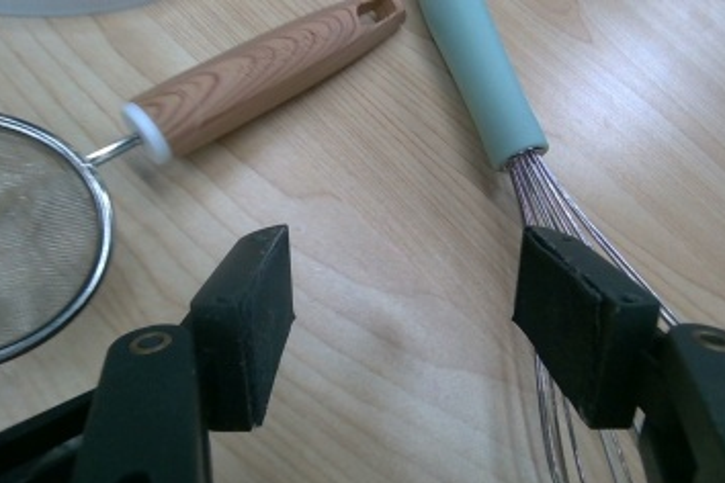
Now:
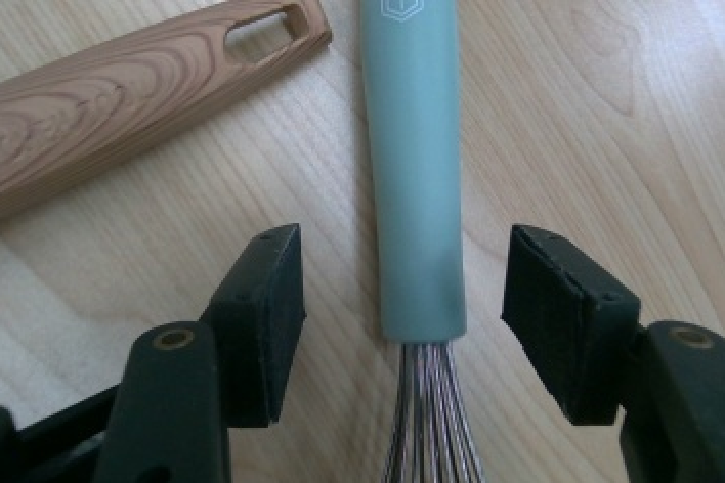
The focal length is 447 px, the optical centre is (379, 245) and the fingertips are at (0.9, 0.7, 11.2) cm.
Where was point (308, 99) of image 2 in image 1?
[399, 56]
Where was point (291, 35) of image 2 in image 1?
[380, 18]
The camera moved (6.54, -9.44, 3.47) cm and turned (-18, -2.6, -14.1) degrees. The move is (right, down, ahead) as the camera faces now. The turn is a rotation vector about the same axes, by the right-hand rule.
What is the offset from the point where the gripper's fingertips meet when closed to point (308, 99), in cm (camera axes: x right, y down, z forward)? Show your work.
In image 1: (399, 56)
Lens distortion: small
Corrected for the turn = (399, 56) rotated by (18, 2.6, 14.1) degrees = (501, -126)
Disparity in y = -126 - 99 = -225 px
Pixels from centre = -126 - 245 = -371 px
Depth = (focal length * move down - pixels from centre * move ahead) / disparity = (447 * (-9.44) - (-371) * 3.47) / (-225) = (-4219.68 - (-1287.37)) / (-225) = -2932.31 / (-225) = 13.0 cm
Right of the camera = (x - centre x) * depth / focal length = (308 - 379) * 13.0 / 447 = -2.1 cm
Down from the camera = (y - centre y) * depth / focal length = (99 - 245) * 13.0 / 447 = -4.2 cm
Offset = (right, down, depth) - fingertips = (-2.1, -4.2, 13.0) - (0.9, 0.7, 11.2) = (-3.0, -4.9, 1.8) cm
Would the fingertips close on that exact spot? no
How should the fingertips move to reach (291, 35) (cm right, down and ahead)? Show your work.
In image 1: (380, 18)
Lens distortion: small
Corrected for the turn = (380, 18) rotated by (18, 2.6, 14.1) degrees = (493, -188)
Disparity in y = -188 - 35 = -223 px
Pixels from centre = -188 - 245 = -433 px
Depth = (focal length * move down - pixels from centre * move ahead) / disparity = (447 * (-9.44) - (-433) * 3.47) / (-223) = (-4219.68 - (-1502.51)) / (-223) = -2717.17 / (-223) = 12.2 cm
Right of the camera = (x - centre x) * depth / focal length = (291 - 379) * 12.2 / 447 = -2.4 cm
Down from the camera = (y - centre y) * depth / focal length = (35 - 245) * 12.2 / 447 = -5.7 cm
Offset = (right, down, depth) - fingertips = (-2.4, -5.7, 12.2) - (0.9, 0.7, 11.2) = (-3.3, -6.4, 1.0) cm
Would the fingertips close on that exact spot? no
